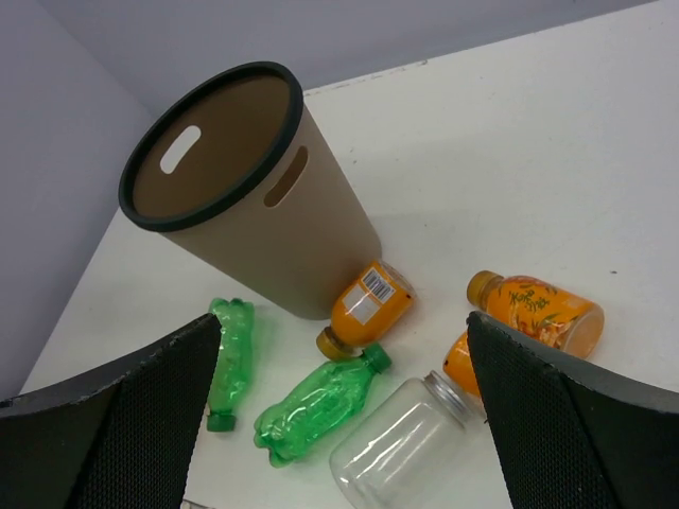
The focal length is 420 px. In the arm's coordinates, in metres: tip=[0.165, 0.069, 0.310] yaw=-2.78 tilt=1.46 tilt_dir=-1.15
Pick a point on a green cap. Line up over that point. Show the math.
Green cap: at (376, 355)
Where the gripper would land: (490, 441)
Error right in the picture ≈ -0.095 m
Error up in the picture ≈ 0.083 m
Picture right, in the arm's axes = (cos(yaw), sin(yaw)) = (cos(-2.78), sin(-2.78)) = (-0.935, -0.354)
Picture up, in the arm's axes = (-sin(yaw), cos(yaw)) = (0.354, -0.935)
Move = error right × picture right + error up × picture up = -0.095 × (-0.935, -0.354) + 0.083 × (0.354, -0.935) = (0.118, -0.044) m
Goal = tip + move = (0.165, 0.069) + (0.118, -0.044) = (0.283, 0.025) m
Length of the move = √(0.118² + (-0.044)²) = 0.126 m
Lined up to begin with (within 0.02 m)? 0.126 ≥ 0.02, so no
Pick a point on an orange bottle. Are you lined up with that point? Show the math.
Orange bottle: at (380, 296)
Where the gripper would land: (490, 441)
Error right in the picture ≈ -0.075 m
Error up in the picture ≈ 0.134 m
Picture right, in the arm's axes = (cos(yaw), sin(yaw)) = (cos(-2.78), sin(-2.78)) = (-0.935, -0.354)
Picture up, in the arm's axes = (-sin(yaw), cos(yaw)) = (0.354, -0.935)
Move = error right × picture right + error up × picture up = -0.075 × (-0.935, -0.354) + 0.134 × (0.354, -0.935) = (0.118, -0.099) m
Goal = tip + move = (0.165, 0.069) + (0.118, -0.099) = (0.283, -0.030) m
Length of the move = √(0.118² + (-0.099)²) = 0.154 m
Lined up (within 0.02 m)? 0.154 ≥ 0.02, so no
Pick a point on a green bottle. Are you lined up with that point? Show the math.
Green bottle: at (331, 395)
Where the gripper would land: (490, 441)
Error right in the picture ≈ -0.142 m
Error up in the picture ≈ 0.047 m
Picture right, in the arm's axes = (cos(yaw), sin(yaw)) = (cos(-2.78), sin(-2.78)) = (-0.935, -0.354)
Picture up, in the arm's axes = (-sin(yaw), cos(yaw)) = (0.354, -0.935)
Move = error right × picture right + error up × picture up = -0.142 × (-0.935, -0.354) + 0.047 × (0.354, -0.935) = (0.149, 0.006) m
Goal = tip + move = (0.165, 0.069) + (0.149, 0.006) = (0.314, 0.075) m
Length of the move = √(0.149² + 0.006²) = 0.149 m
Lined up (within 0.02 m)? 0.149 ≥ 0.02, so no
